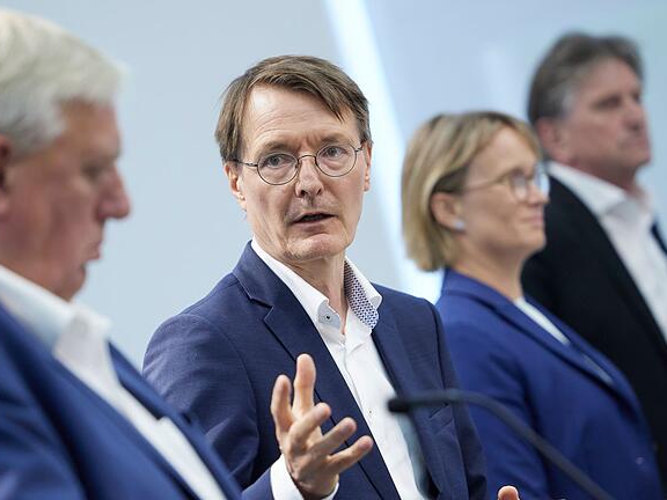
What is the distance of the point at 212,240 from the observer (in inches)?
309

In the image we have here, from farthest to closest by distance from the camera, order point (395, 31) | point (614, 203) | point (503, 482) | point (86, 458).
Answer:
point (395, 31)
point (614, 203)
point (503, 482)
point (86, 458)

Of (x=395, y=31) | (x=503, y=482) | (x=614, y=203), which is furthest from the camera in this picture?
(x=395, y=31)

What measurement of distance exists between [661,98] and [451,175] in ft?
13.6

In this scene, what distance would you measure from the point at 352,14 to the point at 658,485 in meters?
3.54

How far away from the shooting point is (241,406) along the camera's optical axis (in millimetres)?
4061

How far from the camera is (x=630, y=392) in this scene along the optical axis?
19.1 feet

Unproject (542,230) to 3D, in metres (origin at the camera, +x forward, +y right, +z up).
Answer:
(6.08, 0.49, 0.04)

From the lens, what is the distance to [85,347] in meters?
2.99

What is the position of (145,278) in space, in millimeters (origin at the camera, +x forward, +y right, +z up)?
(7638, -553, -83)

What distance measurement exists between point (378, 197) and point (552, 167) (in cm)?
114

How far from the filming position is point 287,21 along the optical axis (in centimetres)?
830

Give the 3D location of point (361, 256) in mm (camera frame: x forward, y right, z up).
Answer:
(8431, 92, -21)

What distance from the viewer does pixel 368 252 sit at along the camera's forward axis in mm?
8447

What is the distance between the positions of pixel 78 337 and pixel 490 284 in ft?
9.91

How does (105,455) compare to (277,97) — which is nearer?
(105,455)

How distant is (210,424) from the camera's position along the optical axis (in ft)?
13.3

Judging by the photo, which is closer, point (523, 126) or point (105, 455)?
point (105, 455)

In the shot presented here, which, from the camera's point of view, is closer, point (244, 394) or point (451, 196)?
point (244, 394)

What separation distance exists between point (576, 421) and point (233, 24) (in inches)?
116

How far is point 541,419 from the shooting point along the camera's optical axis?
5506 millimetres

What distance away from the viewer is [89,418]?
2.80 m

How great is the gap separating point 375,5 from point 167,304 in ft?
6.02
